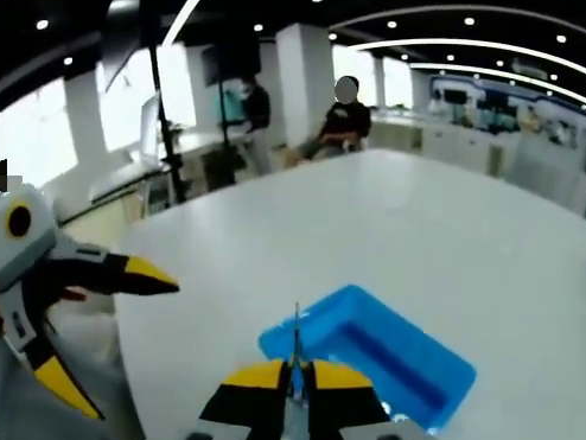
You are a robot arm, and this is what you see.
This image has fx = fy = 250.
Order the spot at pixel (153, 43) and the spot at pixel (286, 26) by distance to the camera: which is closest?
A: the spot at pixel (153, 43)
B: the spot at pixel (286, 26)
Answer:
A
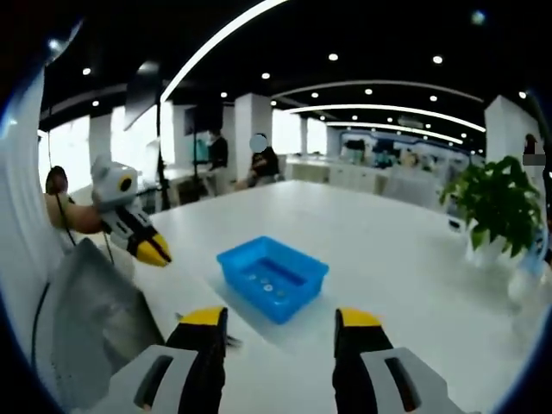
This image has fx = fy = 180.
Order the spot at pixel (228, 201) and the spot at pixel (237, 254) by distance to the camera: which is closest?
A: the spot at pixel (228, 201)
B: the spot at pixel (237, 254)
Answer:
B
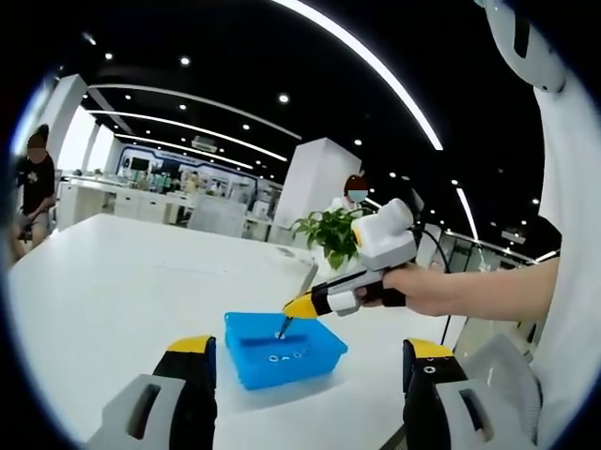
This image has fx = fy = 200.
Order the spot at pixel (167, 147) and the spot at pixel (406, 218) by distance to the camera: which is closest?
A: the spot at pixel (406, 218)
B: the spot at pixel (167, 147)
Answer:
A
